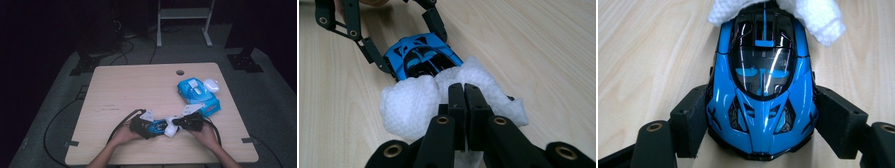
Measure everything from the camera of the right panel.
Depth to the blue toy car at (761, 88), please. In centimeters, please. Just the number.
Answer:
7.7
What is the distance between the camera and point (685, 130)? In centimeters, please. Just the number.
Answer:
6.3
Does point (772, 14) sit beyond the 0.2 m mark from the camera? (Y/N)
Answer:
N
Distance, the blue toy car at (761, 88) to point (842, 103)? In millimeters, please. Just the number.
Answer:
38
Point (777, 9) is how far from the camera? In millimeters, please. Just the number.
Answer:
91
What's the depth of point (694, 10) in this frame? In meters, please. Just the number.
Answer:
0.150
